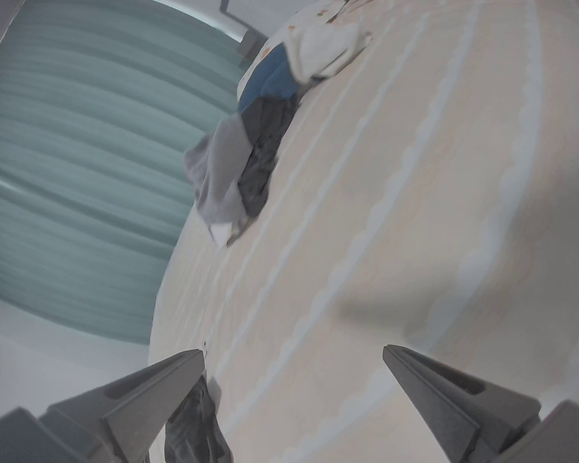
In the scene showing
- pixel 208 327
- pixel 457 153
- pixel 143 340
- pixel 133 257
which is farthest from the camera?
pixel 143 340

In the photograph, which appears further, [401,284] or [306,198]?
[306,198]

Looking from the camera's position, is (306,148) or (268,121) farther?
(268,121)

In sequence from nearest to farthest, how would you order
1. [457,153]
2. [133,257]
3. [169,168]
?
1. [457,153]
2. [169,168]
3. [133,257]

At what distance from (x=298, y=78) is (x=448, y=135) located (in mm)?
304

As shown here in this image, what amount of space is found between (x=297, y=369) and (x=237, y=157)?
1.004 ft

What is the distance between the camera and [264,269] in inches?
9.43

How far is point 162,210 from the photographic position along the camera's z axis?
1.42m

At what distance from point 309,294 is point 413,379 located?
11.5cm

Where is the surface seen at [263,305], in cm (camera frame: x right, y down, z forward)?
(-2.9, 8.3, 21.2)

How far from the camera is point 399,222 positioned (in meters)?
0.13

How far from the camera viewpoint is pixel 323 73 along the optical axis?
11.68 inches

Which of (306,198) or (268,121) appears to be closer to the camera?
(306,198)

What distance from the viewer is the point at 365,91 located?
21.3 cm

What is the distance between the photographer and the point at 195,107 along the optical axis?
1.20m

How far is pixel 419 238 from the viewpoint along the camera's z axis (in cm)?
11.1

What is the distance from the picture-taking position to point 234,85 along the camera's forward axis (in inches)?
49.09

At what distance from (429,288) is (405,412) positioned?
0.07m

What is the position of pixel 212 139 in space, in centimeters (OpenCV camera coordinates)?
(-12.6, -15.6, 30.4)

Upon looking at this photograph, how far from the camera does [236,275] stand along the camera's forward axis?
292 mm

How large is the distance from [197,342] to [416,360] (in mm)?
395

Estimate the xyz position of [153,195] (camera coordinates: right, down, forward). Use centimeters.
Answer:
(-105.0, -30.0, 134.4)

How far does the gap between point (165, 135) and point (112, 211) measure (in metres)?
0.73
